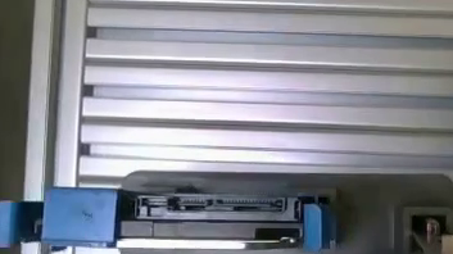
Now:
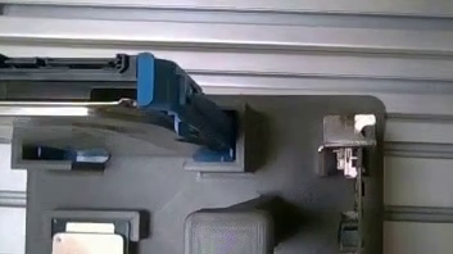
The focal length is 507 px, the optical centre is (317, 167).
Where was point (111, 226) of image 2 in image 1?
out of view
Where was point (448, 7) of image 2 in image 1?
out of view
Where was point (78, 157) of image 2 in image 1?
hidden
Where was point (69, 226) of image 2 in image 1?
out of view
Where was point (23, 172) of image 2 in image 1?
hidden
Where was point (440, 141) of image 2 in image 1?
out of view
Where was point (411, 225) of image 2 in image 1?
out of view
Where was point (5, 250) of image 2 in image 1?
out of view
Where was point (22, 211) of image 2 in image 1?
out of view
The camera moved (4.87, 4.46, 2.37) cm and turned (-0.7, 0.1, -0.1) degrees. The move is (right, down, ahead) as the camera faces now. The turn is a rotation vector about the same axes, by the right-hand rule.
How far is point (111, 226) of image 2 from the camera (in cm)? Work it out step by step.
Match in image 1: out of view, so can't triangulate
Depth by eye ≈ 29.5 cm
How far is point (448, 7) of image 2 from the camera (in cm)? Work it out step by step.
Match in image 1: out of view, so can't triangulate
Depth by eye ≈ 31.7 cm
